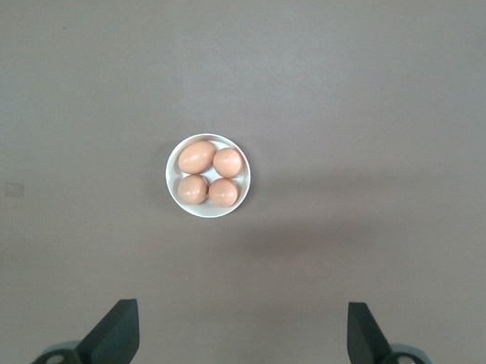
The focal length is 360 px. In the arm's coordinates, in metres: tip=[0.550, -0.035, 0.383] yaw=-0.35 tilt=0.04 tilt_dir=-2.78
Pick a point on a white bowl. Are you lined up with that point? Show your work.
White bowl: pixel (207, 209)
Spot straight below the gripper: (267, 184)
Offset right in the picture ~ -0.086 m
Offset up in the picture ~ -0.029 m
Picture right, in the arm's axes = (cos(yaw), sin(yaw)) = (cos(-0.35), sin(-0.35)) = (0.939, -0.343)
Picture up, in the arm's axes = (-sin(yaw), cos(yaw)) = (0.343, 0.939)
Move = offset right * picture right + offset up * picture up = -0.086 * (0.939, -0.343) + (-0.029) * (0.343, 0.939) = (-0.091, 0.002) m
New position = tip + move = (0.550, -0.035) + (-0.091, 0.002) = (0.459, -0.033) m
Distance to move = sqrt((-0.091)**2 + 0.002**2) = 0.091 m
Lined up (within 0.02 m)? 0.091 >= 0.02, so no
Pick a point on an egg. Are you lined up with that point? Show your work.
Egg: pixel (195, 158)
Spot straight below the gripper: (267, 184)
Offset right in the picture ~ -0.099 m
Offset up in the picture ~ 0.044 m
Picture right, in the arm's axes = (cos(yaw), sin(yaw)) = (cos(-0.35), sin(-0.35)) = (0.939, -0.343)
Picture up, in the arm's axes = (-sin(yaw), cos(yaw)) = (0.343, 0.939)
Move = offset right * picture right + offset up * picture up = -0.099 * (0.939, -0.343) + 0.044 * (0.343, 0.939) = (-0.078, 0.075) m
New position = tip + move = (0.550, -0.035) + (-0.078, 0.075) = (0.472, 0.040) m
Distance to move = sqrt((-0.078)**2 + 0.075**2) = 0.108 m
Lined up (within 0.02 m)? 0.108 >= 0.02, so no
